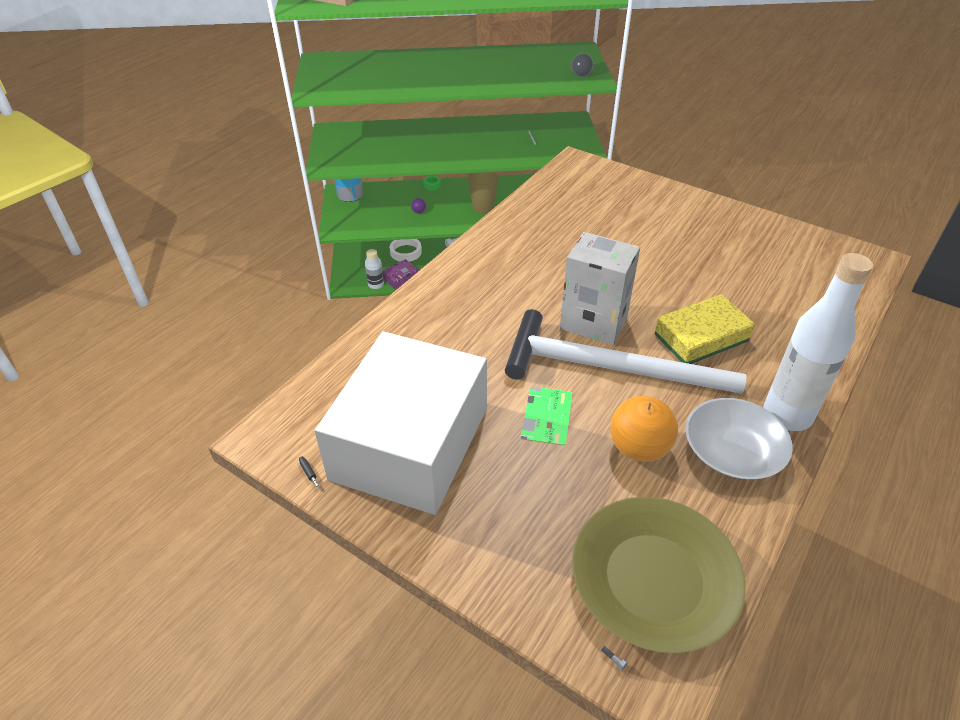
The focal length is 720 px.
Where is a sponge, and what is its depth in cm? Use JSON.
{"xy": [704, 329], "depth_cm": 95.1}
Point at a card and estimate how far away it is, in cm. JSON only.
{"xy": [547, 415], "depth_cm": 88.9}
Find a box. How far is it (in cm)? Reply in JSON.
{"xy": [598, 287], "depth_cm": 92.2}
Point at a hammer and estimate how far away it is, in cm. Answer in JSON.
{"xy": [611, 359], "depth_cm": 92.7}
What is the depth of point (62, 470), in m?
1.671
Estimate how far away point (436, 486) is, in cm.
76.4
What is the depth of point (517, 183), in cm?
215.2
